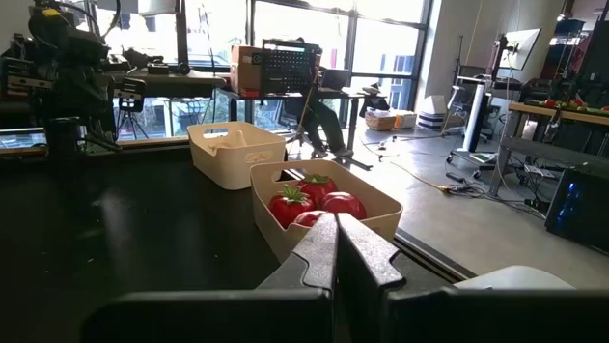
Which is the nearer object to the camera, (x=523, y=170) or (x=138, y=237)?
(x=138, y=237)

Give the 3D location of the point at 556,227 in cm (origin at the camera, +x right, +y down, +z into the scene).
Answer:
(183.8, 40.8, 222.4)

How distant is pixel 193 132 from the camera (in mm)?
658

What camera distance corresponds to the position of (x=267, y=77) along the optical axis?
95.07 inches

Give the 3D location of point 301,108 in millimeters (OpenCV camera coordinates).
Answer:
(-24, -573, 2876)

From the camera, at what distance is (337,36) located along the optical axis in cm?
444.7

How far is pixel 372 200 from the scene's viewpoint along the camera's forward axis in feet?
1.394

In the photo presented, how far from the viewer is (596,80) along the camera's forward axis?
2618 mm

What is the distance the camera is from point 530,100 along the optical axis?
2750 millimetres

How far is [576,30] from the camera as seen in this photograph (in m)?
4.639

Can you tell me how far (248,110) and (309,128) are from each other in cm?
68.6

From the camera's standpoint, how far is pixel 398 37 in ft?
16.519

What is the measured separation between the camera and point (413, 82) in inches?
215.38

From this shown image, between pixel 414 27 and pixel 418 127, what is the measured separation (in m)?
1.642

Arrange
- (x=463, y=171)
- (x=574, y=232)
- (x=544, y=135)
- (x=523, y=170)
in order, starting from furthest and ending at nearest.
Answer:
(x=463, y=171) → (x=523, y=170) → (x=544, y=135) → (x=574, y=232)

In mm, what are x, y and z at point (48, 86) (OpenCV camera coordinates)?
(-372, -123, 459)

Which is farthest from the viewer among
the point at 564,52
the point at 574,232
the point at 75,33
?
the point at 564,52

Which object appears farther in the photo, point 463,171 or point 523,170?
point 463,171

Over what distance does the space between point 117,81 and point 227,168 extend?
0.233 metres

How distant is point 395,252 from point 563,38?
6.543 meters

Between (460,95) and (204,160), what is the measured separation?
5036mm

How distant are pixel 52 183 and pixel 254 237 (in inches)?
15.39

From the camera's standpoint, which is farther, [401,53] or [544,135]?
[401,53]
